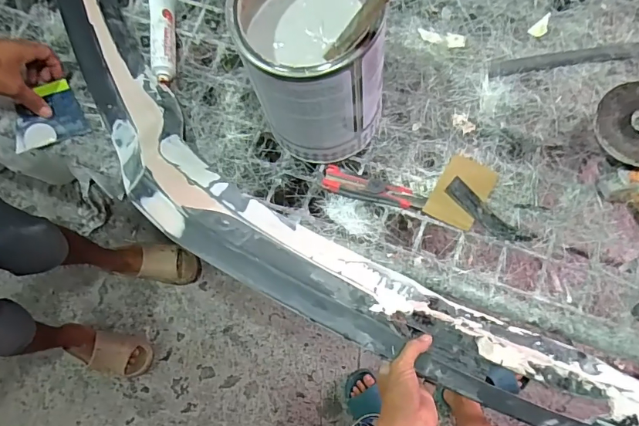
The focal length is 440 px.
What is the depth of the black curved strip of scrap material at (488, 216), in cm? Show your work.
Edges: (451, 180), (530, 241)
Physical size parallel to the image plane ≈ 13.3 cm
Size in pixels = √((530 − 451)² + (241 − 180)²) = 100 px
Depth = focal length × physical size / size in pixels = 440 × 13.3 / 100 = 58.5 cm
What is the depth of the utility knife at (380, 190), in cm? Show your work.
Edges: (322, 175), (423, 207)
Physical size parallel to the image plane ≈ 14.7 cm
Size in pixels = √((423 − 322)² + (207 − 175)²) = 106 px
Depth = focal length × physical size / size in pixels = 440 × 14.7 / 106 = 61.0 cm
